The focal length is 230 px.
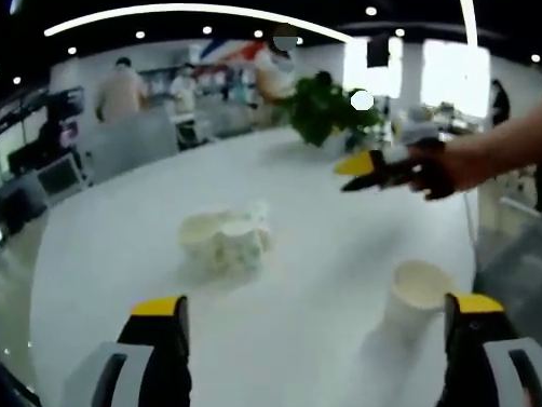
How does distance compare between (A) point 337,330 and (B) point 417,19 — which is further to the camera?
(B) point 417,19

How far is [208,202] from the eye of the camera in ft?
1.92

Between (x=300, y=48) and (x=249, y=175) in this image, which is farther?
(x=300, y=48)

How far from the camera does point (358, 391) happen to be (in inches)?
6.74

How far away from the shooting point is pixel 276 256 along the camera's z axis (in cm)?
38.8

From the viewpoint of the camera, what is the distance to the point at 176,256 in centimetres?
40.2

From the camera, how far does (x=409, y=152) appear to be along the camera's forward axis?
25.5 centimetres

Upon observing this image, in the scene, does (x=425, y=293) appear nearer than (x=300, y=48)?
Yes

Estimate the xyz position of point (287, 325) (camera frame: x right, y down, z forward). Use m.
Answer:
(0.016, 0.156, 0.266)

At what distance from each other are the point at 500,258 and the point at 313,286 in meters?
0.32

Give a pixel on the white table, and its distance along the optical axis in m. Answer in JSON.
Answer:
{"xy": [298, 258], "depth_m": 0.378}

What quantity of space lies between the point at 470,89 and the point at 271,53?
4.44 metres

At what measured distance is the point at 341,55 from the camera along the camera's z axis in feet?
15.29

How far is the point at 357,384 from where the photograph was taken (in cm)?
17.9

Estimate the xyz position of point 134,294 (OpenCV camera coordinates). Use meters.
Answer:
(-0.237, 0.149, 0.317)

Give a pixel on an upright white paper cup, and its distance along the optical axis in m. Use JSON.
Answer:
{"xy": [417, 298], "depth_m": 0.180}

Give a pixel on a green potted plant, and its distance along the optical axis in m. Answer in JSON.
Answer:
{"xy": [322, 112], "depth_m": 0.692}

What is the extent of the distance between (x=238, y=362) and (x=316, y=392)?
9.6 centimetres

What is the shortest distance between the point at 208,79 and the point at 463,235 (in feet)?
17.83

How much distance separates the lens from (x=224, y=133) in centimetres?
269.2
